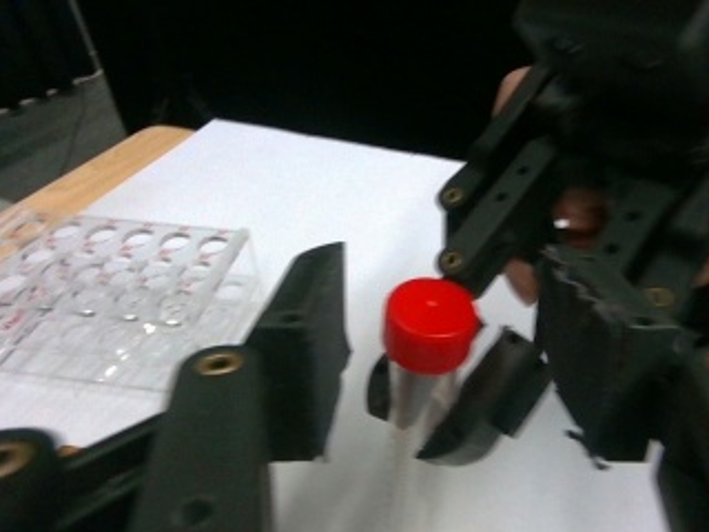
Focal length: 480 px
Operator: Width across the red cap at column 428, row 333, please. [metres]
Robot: 0.020
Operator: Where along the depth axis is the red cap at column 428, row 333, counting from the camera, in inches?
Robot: 4.0
